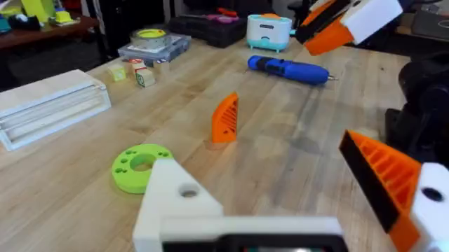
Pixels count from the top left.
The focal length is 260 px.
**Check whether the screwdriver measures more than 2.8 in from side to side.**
no

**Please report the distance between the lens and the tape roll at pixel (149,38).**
27.2 in

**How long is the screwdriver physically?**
9.2 in

